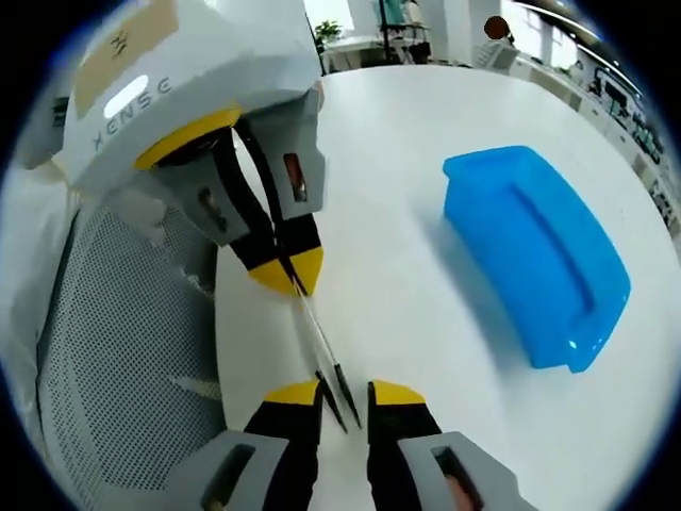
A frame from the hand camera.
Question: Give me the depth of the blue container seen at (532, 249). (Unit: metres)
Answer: About 0.144 m.

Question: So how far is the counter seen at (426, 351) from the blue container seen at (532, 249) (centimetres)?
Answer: About 13.3 cm.

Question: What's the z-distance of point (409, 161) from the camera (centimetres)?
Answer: About 21.5 cm.

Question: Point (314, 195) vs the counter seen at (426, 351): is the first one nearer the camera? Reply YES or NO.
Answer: YES.

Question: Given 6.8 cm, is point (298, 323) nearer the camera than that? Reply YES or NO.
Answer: NO.

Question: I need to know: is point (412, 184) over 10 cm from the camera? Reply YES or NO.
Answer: YES.

